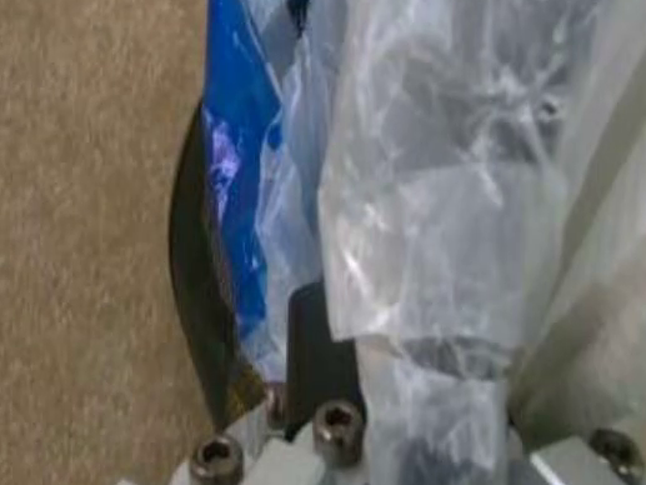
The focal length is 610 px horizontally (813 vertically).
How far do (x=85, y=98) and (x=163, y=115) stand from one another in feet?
0.149

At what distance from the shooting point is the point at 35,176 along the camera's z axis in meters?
0.339

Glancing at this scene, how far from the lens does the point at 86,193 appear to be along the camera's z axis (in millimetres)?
346

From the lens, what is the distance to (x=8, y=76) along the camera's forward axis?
0.350m

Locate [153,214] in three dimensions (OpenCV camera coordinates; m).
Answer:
(-0.100, -0.012, 0.356)

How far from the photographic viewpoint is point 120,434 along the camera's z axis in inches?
12.47

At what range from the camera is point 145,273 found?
34.4 cm

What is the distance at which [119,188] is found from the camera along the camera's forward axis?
1.160ft

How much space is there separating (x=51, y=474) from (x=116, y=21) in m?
0.210

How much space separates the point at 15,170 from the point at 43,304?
0.200 ft

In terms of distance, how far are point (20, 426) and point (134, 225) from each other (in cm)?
10.2

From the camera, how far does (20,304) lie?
12.50 inches

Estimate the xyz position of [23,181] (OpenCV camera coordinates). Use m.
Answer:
(-0.167, -0.025, 0.336)

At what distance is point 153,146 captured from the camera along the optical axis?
1.206 feet

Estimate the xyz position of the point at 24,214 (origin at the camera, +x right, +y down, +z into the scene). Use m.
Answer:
(-0.165, -0.012, 0.331)

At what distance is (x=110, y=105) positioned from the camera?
366 millimetres

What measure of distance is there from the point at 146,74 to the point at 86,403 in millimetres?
157

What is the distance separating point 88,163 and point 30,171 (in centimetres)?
3.1
